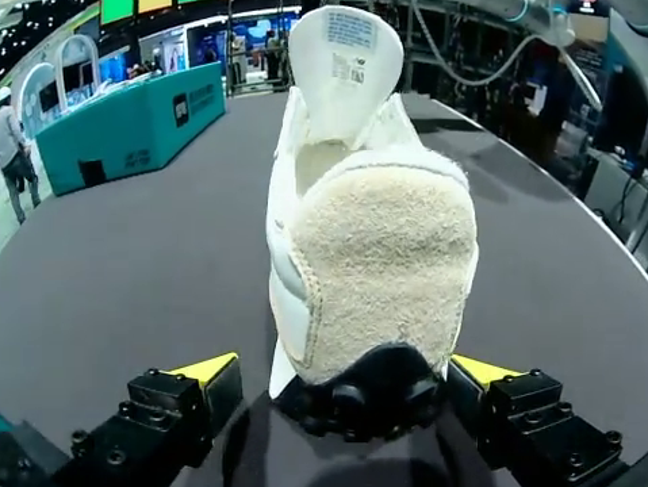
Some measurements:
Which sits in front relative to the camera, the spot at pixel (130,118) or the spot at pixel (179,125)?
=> The spot at pixel (130,118).
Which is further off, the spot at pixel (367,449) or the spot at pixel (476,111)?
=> The spot at pixel (476,111).
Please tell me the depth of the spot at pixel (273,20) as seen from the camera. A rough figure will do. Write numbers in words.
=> Three thousand two hundred forty-six millimetres.
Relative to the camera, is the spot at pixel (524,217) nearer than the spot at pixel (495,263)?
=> No.
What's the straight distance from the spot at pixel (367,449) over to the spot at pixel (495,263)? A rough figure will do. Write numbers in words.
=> One hundred seventy-two millimetres.
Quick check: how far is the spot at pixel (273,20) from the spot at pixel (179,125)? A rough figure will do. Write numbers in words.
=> Four thousand two hundred sixteen millimetres.
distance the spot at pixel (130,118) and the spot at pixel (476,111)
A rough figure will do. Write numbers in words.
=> Three thousand seventy-five millimetres.
